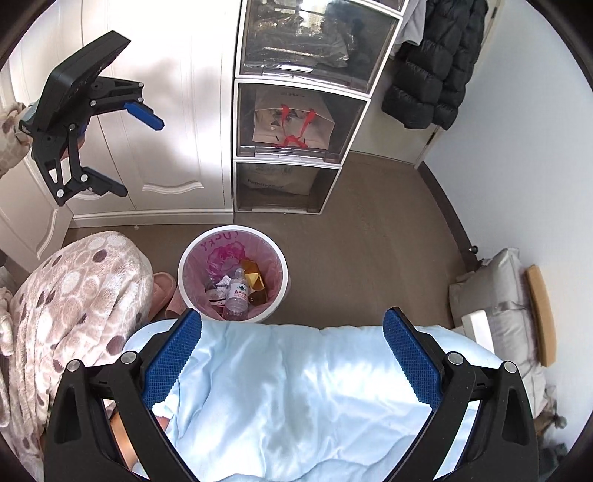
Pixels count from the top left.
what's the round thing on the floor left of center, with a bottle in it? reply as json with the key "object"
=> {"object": "trash bin"}
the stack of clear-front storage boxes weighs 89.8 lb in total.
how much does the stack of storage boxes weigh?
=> the stack of storage boxes weighs 89.8 lb.
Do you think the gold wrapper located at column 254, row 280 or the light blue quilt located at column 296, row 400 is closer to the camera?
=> The light blue quilt
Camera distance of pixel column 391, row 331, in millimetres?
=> 99 millimetres
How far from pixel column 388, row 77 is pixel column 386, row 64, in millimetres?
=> 79 millimetres
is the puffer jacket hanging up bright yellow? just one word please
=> no
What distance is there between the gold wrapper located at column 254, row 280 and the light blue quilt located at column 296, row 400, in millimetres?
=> 434 millimetres
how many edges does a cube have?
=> a cube has 12 edges.
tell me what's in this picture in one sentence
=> a gripper's two blue-padded fingers reach over a light blue quilt in a room with a trash bin, clear-front storage boxes, a hanging black puffer jacket and someone in spotted fleece on the left, with another gripper nearby.
